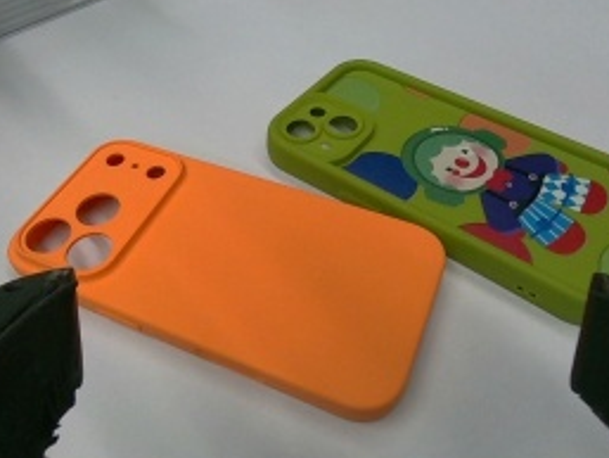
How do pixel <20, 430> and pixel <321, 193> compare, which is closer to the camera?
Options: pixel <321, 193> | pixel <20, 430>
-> pixel <20, 430>
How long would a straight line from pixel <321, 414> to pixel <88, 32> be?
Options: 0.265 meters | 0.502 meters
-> 0.265 meters
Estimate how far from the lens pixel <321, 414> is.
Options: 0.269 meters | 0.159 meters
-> 0.159 meters
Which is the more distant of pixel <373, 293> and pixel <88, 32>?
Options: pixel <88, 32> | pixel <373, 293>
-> pixel <88, 32>
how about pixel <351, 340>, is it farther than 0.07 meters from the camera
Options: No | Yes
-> Yes
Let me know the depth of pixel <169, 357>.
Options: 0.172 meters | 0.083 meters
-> 0.172 meters
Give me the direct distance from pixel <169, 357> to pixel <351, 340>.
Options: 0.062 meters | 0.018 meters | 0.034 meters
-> 0.062 meters
